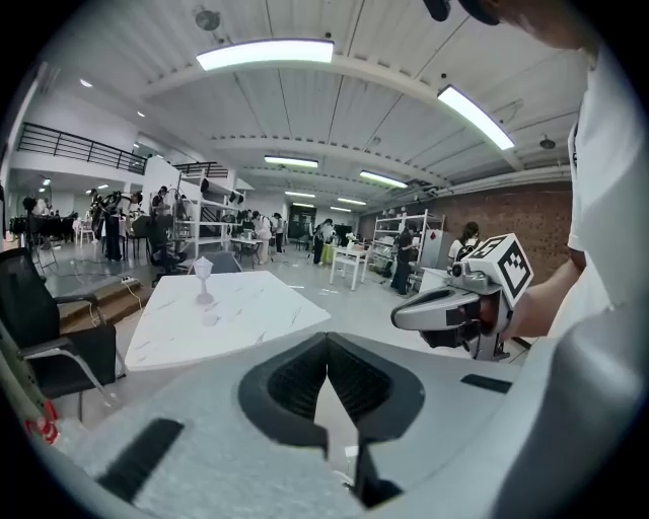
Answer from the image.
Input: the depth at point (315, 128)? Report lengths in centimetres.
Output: 220.8
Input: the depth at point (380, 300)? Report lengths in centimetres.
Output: 269.1
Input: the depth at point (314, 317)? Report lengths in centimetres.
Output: 58.9
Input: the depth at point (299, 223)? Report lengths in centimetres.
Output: 563.5
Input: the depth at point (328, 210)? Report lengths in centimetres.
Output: 555.6
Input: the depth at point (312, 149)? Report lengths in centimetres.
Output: 270.4
